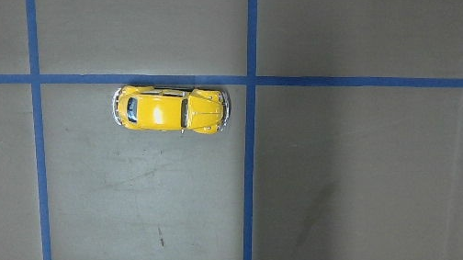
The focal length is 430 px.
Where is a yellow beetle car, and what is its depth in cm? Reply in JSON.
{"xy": [199, 110], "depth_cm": 45.0}
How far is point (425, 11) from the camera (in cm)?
46.1
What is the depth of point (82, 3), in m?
0.46
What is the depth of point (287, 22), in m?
0.46
